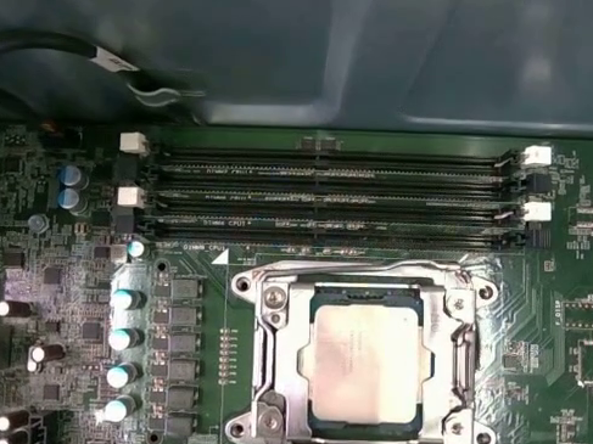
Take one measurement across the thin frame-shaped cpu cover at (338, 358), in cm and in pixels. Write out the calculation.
True size ≈ 8.4 cm
Opposite edges: (253, 357), (477, 360)
Size in pixels = sqrt((477 - 253)^2 + (360 - 357)^2) = 224 px
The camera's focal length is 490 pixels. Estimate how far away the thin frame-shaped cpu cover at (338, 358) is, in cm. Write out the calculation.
Distance = focal length * true size / size in pixels = 490 * 8.4 / 224 = 18.4 cm
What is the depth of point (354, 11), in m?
0.121
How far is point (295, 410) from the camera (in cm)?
17.8
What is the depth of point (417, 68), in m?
0.147
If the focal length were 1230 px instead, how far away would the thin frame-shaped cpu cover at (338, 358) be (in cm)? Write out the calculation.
Distance = focal length * true size / size in pixels = 1230 * 8.4 / 224 = 46.1 cm
